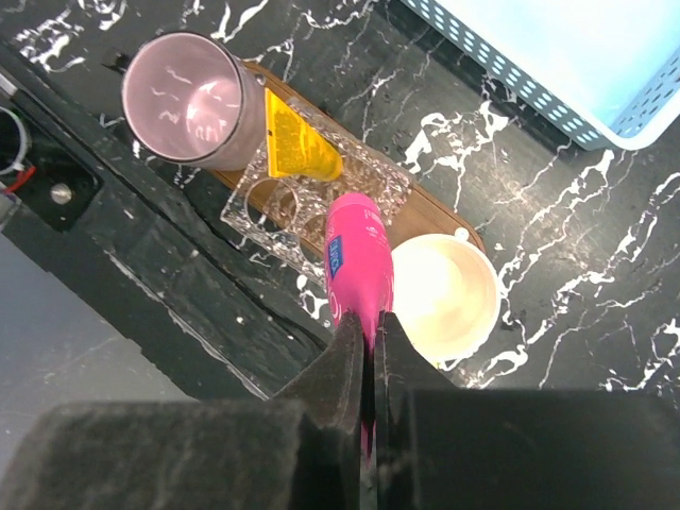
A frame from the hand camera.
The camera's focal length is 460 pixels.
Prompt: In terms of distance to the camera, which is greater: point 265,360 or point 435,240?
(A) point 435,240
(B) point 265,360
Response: B

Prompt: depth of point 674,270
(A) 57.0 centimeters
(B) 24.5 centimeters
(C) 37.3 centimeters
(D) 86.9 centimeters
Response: C

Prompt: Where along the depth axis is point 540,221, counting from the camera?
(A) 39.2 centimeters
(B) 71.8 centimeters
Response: A

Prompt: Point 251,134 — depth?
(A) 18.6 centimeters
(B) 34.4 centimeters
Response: B

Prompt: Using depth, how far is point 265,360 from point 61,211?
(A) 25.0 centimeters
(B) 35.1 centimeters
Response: A

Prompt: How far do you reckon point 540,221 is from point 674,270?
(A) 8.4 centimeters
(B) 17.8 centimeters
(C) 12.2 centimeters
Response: C

